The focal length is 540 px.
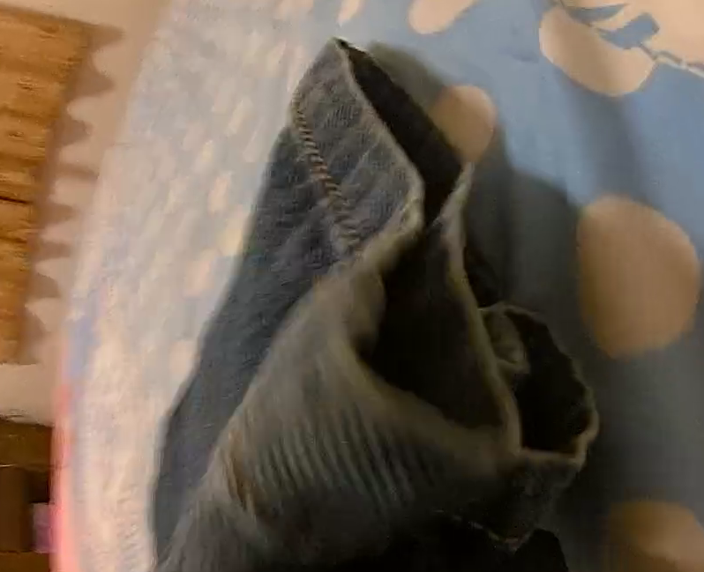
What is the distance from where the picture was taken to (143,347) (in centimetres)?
43.0

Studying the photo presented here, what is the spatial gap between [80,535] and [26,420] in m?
2.233

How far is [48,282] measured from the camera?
224.8 centimetres

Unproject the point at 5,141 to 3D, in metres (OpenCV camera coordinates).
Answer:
(-1.431, -0.616, 1.830)

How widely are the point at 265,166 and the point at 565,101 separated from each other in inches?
6.77

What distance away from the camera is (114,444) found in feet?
1.683

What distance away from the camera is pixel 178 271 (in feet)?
1.179

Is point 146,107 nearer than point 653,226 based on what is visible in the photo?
No

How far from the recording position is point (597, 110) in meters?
0.107

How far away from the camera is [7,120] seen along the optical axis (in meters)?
1.799

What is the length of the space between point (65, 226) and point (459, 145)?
8.023ft

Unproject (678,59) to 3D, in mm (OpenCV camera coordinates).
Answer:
(66, -51, 92)

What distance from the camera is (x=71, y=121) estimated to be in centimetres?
199.1

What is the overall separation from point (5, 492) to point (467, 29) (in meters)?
2.616

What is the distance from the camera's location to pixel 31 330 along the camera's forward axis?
90.56 inches

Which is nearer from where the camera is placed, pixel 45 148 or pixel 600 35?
pixel 600 35

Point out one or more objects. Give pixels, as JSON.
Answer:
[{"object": "leg hems", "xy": [388, 304]}]

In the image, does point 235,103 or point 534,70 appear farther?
point 235,103
